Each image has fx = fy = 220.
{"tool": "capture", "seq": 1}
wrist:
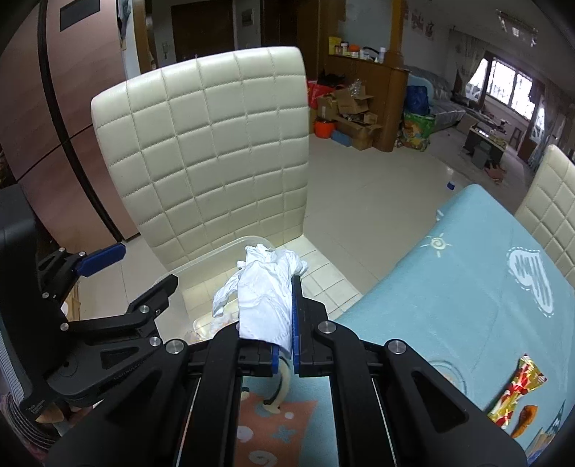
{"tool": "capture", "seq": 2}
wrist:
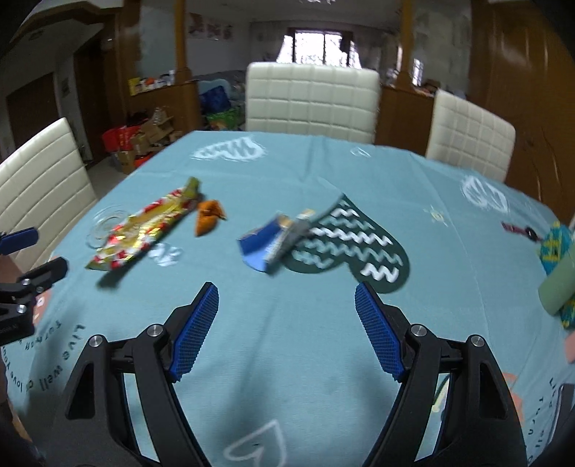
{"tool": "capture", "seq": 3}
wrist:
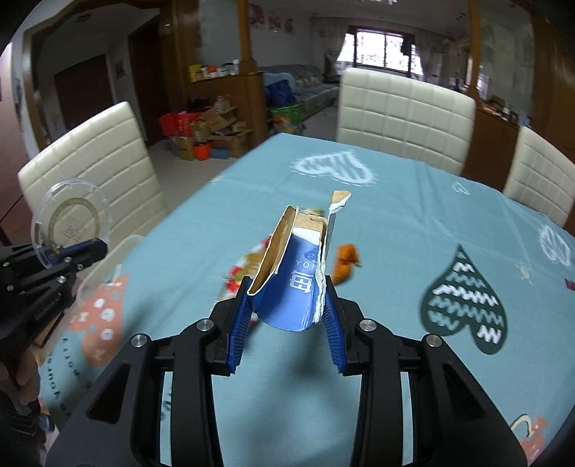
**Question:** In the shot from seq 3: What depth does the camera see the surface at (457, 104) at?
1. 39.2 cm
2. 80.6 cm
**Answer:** 1

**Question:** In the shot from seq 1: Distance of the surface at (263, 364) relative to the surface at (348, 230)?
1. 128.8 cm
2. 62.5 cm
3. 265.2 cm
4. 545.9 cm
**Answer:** 1

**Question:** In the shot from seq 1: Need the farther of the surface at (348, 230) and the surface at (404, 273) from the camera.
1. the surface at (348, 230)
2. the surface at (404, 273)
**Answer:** 1

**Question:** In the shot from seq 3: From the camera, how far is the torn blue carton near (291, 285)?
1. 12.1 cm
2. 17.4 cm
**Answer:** 1

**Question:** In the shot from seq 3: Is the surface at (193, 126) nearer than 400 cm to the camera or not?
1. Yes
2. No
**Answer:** 1

